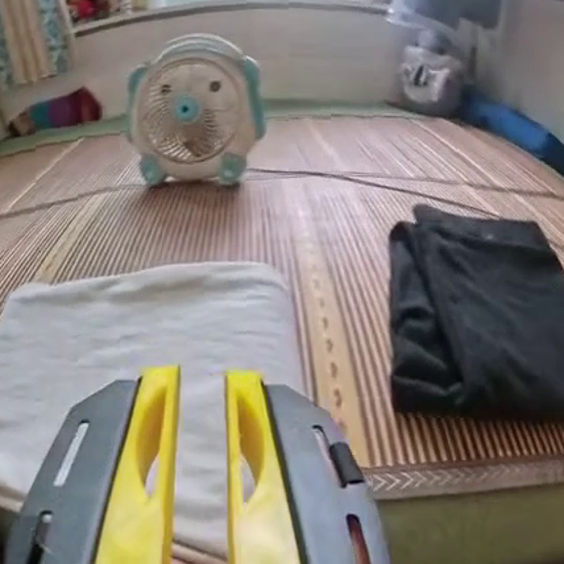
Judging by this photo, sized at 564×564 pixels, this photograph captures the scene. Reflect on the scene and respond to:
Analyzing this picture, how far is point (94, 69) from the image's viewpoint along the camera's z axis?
55.70 inches

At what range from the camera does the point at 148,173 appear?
0.752m

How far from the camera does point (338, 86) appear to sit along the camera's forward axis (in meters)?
1.593

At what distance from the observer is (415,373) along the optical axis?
0.345 m

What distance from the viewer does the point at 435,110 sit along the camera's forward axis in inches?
55.84

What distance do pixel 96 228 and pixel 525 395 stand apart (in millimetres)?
684

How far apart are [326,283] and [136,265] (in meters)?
0.278

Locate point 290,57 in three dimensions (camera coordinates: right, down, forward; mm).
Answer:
(75, -984, 1519)

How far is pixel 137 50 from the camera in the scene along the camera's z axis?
1.412 m

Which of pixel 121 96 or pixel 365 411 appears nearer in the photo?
pixel 365 411

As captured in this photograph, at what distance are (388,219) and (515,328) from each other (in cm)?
31.0

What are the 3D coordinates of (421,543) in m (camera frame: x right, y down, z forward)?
(0.136, 0.218, 0.264)

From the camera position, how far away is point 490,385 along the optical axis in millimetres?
309

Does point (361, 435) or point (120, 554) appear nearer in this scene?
point (120, 554)

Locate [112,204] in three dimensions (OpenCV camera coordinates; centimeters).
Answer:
(-33.7, -17.2, 71.3)

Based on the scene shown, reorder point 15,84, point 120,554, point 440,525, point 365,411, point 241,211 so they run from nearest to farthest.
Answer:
point 120,554, point 440,525, point 365,411, point 241,211, point 15,84

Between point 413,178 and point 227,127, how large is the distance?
1.360 ft

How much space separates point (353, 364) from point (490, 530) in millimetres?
218

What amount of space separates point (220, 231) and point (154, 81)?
0.381 metres

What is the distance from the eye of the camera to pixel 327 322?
0.440m

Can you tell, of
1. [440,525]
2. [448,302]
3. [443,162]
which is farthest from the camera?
[443,162]

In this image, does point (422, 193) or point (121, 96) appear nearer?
point (422, 193)

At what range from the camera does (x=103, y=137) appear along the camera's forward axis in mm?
1253
